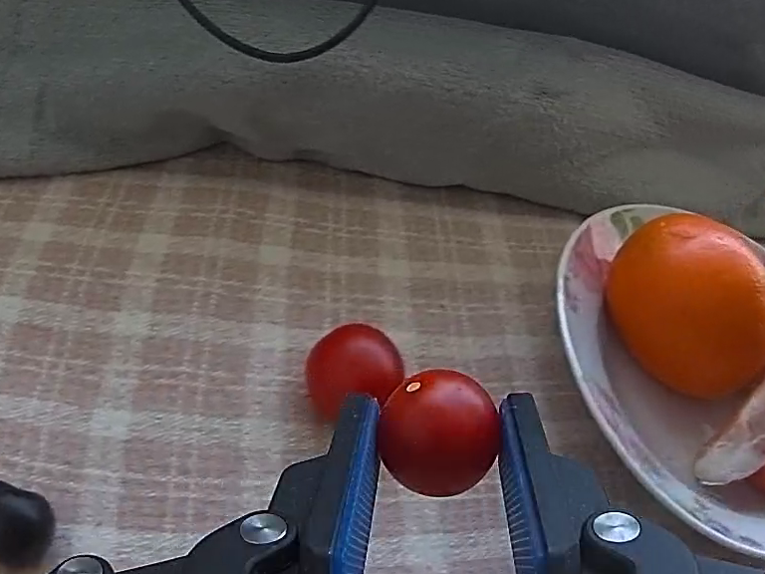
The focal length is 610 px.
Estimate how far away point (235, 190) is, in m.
0.253
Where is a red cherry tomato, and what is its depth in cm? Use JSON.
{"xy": [437, 421], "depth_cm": 10.9}
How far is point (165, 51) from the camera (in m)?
0.221
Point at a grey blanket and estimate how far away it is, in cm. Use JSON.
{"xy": [78, 43], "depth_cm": 21.3}
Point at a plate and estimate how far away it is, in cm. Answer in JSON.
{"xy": [736, 511], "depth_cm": 18.9}
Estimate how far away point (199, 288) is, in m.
0.212
